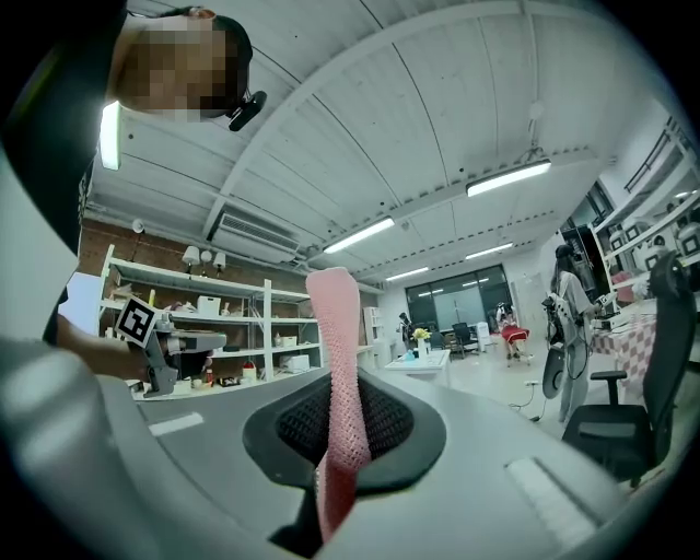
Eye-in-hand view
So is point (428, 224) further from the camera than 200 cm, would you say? Yes
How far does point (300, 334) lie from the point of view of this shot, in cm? ~310.8 cm
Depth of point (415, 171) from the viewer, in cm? ~168.9 cm
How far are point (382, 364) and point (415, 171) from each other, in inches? ~183.2 in
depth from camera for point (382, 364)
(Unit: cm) ~447.0 cm
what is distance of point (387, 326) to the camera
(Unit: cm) ~575.6 cm
